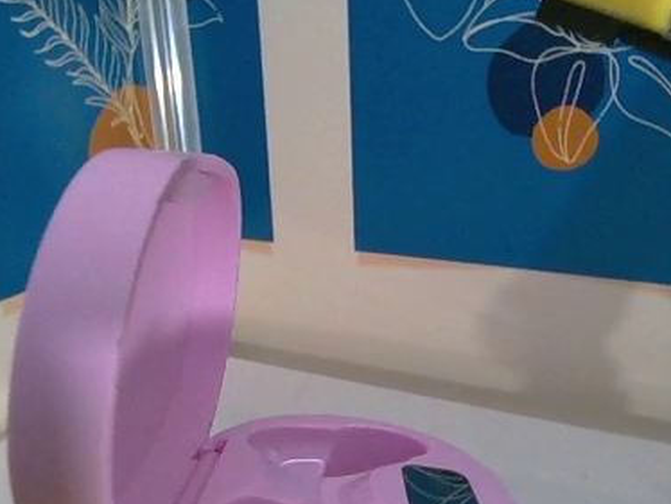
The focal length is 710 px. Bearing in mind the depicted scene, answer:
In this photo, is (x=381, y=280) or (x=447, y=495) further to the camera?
(x=381, y=280)

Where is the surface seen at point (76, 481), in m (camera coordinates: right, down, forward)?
(-0.026, 0.023, 0.070)

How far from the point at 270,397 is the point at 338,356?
14.4 cm

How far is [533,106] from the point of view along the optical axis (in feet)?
2.260

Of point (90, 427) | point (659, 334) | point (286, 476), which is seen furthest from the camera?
point (659, 334)

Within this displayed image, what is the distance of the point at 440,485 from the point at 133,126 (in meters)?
0.819

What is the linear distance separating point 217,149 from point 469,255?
339 millimetres

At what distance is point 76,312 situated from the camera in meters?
0.070

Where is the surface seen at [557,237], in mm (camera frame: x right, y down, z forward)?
(222, -14, 707)

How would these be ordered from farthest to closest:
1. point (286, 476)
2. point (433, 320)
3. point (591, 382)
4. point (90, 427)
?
1. point (433, 320)
2. point (591, 382)
3. point (286, 476)
4. point (90, 427)

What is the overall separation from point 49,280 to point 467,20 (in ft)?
2.253

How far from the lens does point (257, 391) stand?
764mm

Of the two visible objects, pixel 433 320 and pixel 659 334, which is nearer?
pixel 659 334

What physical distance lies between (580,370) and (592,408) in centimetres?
4.4

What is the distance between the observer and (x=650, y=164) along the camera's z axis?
64.9 centimetres

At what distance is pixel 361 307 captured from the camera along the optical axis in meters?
0.837

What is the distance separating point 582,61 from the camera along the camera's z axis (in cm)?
65.8

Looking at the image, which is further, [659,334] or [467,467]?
[659,334]

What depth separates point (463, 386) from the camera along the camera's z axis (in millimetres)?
795

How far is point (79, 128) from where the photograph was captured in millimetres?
777

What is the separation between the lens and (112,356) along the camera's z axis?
0.228 ft

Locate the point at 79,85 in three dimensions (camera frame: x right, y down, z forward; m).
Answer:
(-0.273, -0.177, 0.771)

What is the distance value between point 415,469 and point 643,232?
2.101ft
